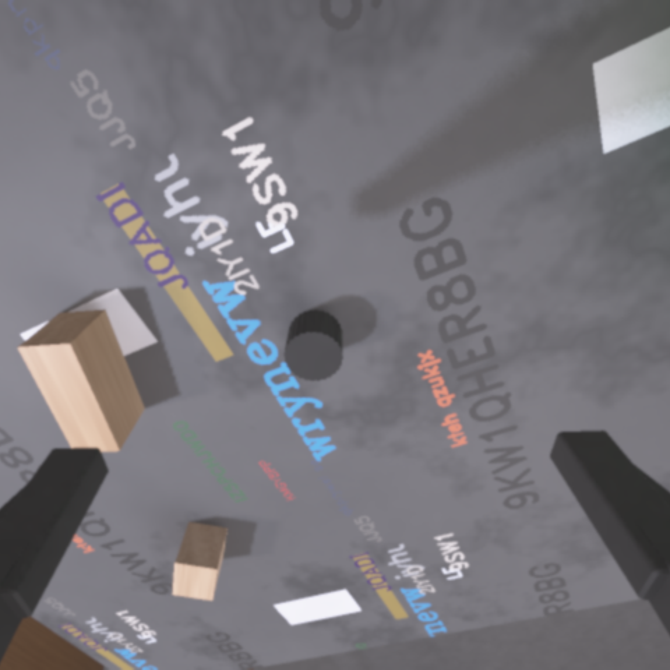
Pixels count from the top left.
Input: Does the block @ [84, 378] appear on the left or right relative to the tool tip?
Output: left
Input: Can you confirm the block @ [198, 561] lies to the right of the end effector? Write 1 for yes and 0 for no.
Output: 0
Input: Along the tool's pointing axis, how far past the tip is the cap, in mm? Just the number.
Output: 68
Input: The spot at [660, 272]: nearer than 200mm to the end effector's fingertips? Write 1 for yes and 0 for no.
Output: 1
